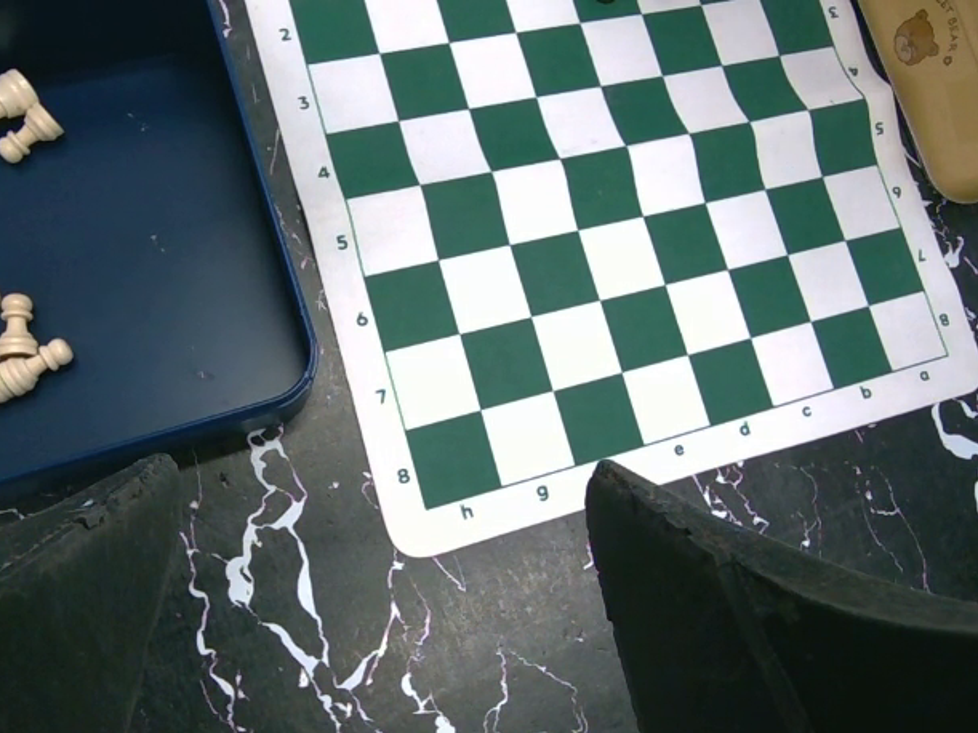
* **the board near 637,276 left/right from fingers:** right by 0.124 metres
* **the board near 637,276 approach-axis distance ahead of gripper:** 0.183 metres
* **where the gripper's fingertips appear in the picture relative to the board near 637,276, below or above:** below
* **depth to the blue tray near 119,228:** 0.309 metres
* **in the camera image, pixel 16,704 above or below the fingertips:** below
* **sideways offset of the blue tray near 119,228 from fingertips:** left by 0.120 metres
